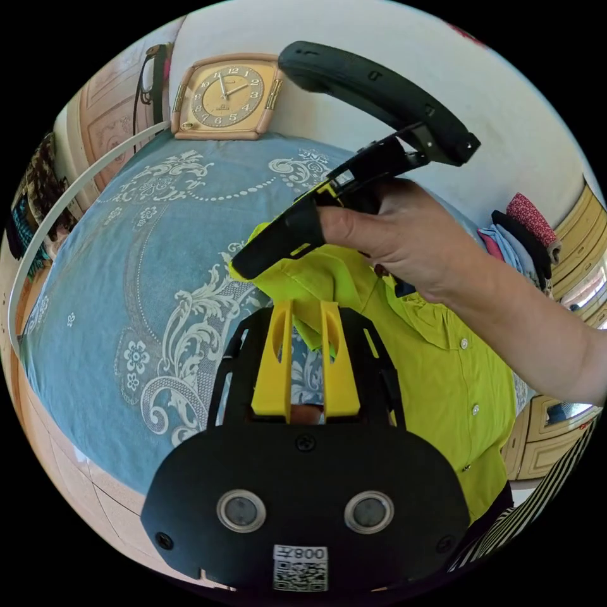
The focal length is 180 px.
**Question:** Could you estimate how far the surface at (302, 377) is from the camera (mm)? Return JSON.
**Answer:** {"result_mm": 213}

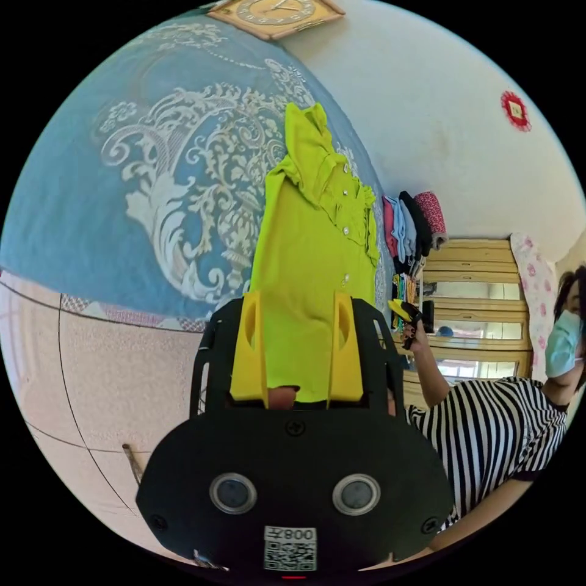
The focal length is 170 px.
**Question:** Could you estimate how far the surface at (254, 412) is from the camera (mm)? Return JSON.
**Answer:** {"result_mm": 51}

